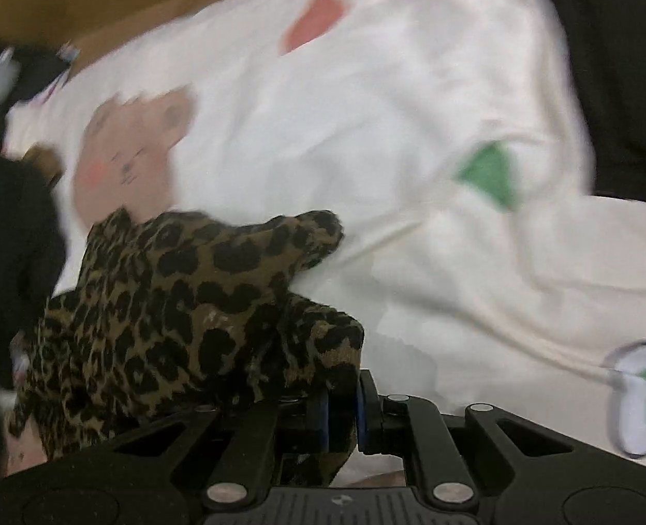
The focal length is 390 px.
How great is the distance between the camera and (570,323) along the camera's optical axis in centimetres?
19.4

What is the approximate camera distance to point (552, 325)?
19.8cm

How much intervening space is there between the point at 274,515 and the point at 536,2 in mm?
368

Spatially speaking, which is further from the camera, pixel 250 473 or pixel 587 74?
pixel 587 74

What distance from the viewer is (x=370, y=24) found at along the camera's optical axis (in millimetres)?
289

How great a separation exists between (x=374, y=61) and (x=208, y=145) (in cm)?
16.0

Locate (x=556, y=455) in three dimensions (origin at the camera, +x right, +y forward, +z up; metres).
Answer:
(0.045, 0.058, -0.037)

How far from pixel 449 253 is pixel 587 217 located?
9.8 cm

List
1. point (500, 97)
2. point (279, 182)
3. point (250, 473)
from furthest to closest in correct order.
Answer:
point (279, 182), point (500, 97), point (250, 473)

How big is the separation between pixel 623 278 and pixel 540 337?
71 mm

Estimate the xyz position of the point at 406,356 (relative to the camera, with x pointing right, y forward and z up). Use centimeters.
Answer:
(5.2, 23.1, -5.9)

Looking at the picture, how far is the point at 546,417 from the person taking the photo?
18.7cm

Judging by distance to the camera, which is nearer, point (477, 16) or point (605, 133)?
point (605, 133)

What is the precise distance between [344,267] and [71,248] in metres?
0.327

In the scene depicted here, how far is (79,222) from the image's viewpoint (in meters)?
0.375

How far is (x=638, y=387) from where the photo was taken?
16.9 centimetres

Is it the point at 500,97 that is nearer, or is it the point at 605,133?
the point at 605,133

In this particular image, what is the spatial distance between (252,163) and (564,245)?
24.0 cm

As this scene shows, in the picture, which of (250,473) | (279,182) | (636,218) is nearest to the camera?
(250,473)

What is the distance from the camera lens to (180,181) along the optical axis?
0.329m

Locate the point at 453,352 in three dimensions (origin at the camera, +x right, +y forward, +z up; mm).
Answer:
(80, 220, -54)

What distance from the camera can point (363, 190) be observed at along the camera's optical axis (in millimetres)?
267

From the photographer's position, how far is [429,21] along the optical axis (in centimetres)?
26.6
